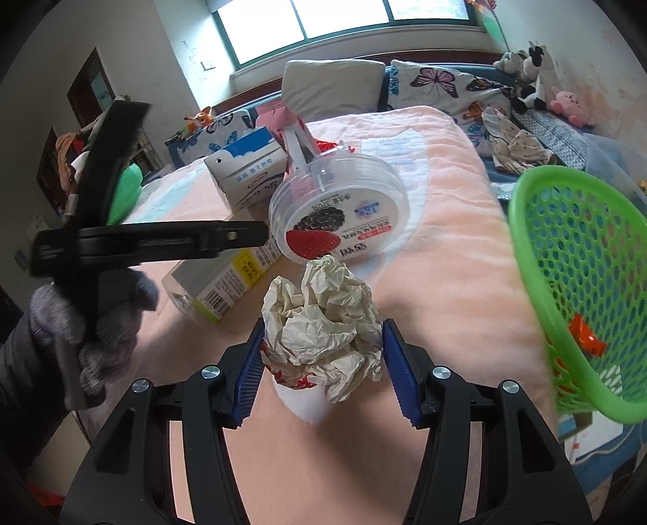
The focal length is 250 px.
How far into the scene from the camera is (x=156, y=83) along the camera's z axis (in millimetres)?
1152

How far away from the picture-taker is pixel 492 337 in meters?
0.118

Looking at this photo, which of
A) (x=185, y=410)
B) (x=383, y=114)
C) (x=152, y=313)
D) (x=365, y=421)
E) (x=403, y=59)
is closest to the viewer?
(x=185, y=410)

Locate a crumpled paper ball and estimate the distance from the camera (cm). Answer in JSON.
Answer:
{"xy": [320, 315], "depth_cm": 10.0}

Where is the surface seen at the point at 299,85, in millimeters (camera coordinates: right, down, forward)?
(-128, -856, 998)

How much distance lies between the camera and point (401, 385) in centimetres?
8.1

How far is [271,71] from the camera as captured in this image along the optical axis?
1.538 meters

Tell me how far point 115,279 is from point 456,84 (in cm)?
125.2

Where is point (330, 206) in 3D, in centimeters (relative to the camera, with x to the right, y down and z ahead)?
(0.3, -3.0, 13.7)

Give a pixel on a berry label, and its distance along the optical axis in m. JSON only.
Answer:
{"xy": [340, 218], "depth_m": 0.147}

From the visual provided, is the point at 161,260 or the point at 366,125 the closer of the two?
the point at 161,260

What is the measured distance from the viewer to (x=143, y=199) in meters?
0.611

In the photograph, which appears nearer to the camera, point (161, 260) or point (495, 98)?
point (161, 260)

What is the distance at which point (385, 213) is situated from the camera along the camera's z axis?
0.151 meters

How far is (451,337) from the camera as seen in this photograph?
0.129m

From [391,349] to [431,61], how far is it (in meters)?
1.617

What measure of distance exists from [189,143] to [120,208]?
1.002 meters

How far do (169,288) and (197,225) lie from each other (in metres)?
0.108

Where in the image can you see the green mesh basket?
(586,283)

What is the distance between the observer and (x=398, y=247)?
0.190 m
